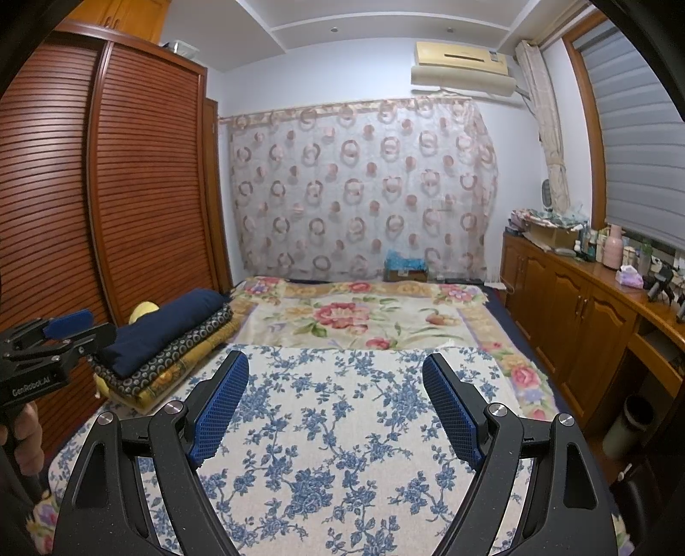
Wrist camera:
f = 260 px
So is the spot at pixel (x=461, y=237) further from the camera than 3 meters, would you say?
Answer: no
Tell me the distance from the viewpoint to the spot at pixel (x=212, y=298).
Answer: approx. 54.5 centimeters
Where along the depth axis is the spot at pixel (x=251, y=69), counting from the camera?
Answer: approx. 175.3 centimeters
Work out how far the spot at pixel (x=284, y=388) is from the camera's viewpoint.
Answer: approx. 38.2 centimeters
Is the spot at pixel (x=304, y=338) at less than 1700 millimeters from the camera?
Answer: yes
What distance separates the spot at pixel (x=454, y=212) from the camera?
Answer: approx. 188.3 centimeters
